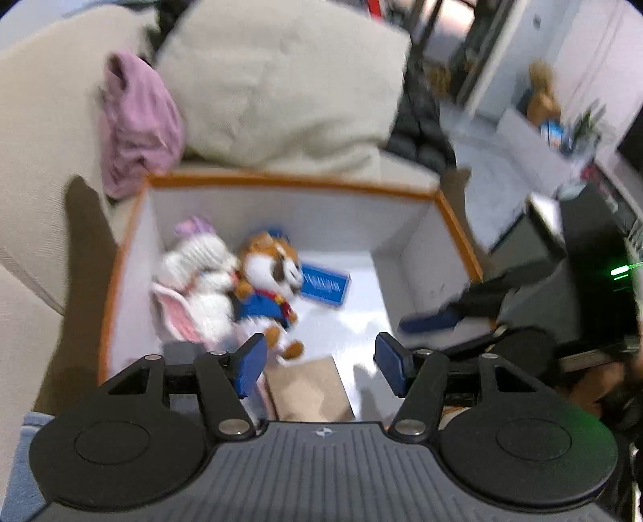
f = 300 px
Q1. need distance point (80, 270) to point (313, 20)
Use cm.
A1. It's about 52.6 cm.

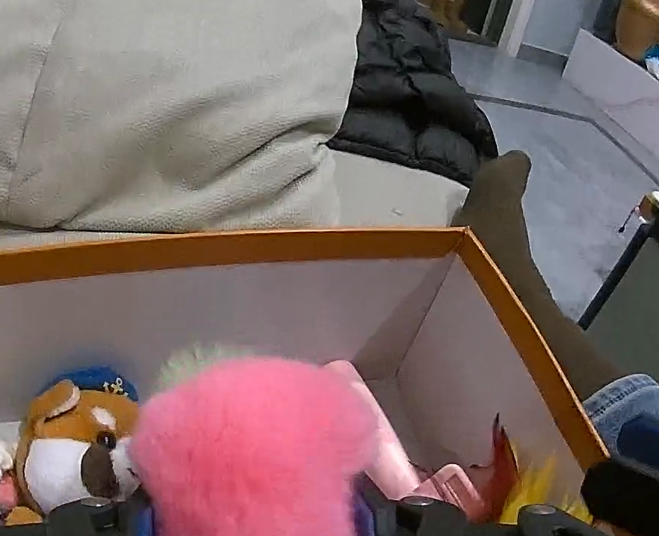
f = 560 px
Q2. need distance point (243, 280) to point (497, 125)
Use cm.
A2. It's about 188.5 cm.

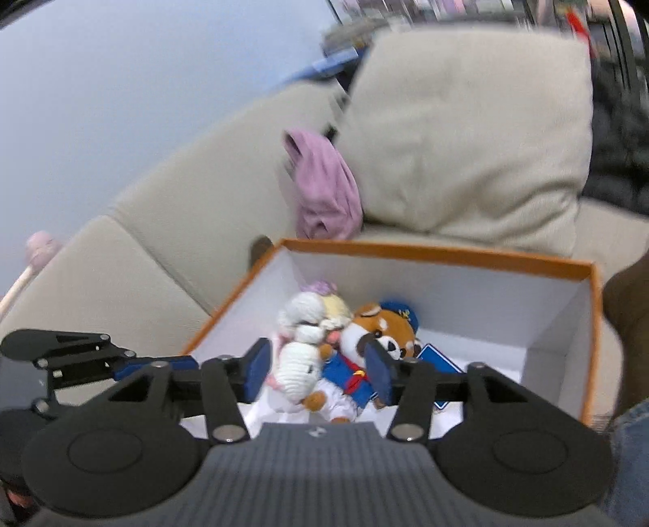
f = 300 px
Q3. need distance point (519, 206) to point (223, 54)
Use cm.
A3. It's about 79.4 cm.

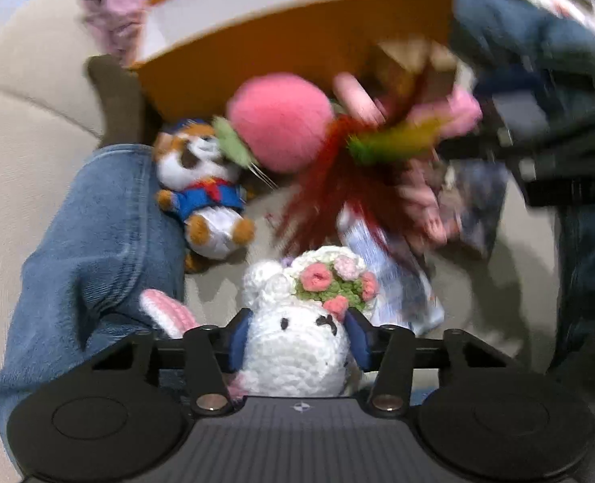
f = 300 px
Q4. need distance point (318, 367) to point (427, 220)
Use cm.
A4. It's about 14.7 cm.

